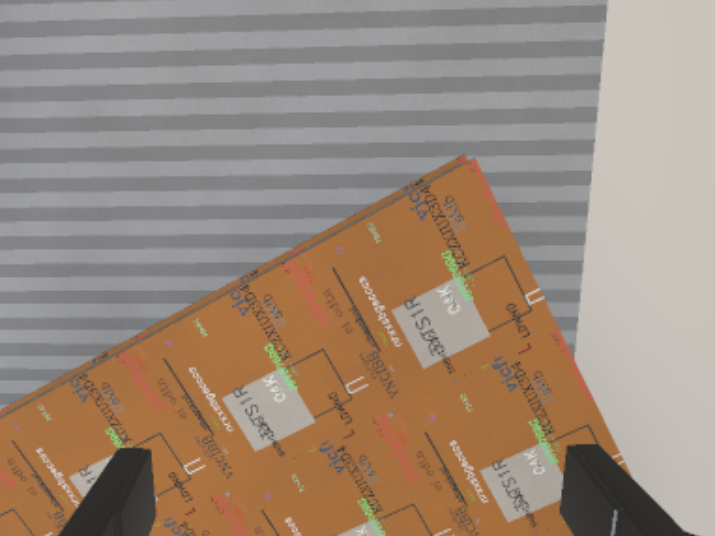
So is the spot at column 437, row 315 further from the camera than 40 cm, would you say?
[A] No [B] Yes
A
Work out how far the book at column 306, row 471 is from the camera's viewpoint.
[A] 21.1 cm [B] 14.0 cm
A
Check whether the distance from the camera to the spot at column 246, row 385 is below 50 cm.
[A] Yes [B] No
A
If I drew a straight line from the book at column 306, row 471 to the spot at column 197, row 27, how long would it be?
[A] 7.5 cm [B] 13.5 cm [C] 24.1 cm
B
